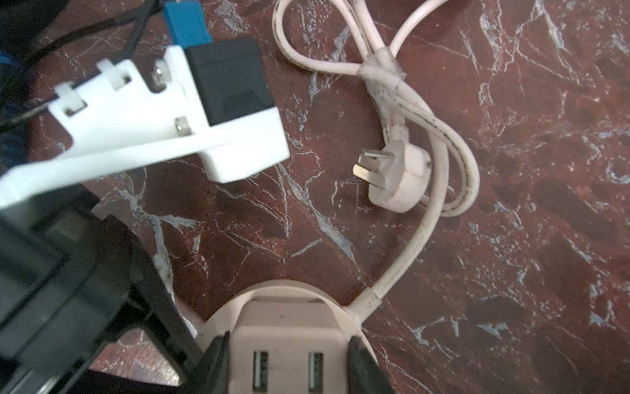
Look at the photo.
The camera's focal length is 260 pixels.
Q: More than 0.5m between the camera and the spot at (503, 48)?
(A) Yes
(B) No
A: B
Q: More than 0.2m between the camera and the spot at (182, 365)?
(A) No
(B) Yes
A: A
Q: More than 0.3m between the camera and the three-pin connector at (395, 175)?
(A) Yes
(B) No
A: B
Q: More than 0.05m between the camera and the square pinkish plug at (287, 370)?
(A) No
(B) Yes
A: B
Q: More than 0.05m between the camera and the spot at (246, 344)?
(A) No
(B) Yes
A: B
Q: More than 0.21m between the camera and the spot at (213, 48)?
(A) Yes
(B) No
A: B
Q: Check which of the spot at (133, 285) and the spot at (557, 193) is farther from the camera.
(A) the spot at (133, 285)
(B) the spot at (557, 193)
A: B
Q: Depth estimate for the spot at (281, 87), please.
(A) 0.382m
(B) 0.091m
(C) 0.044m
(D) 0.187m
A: D
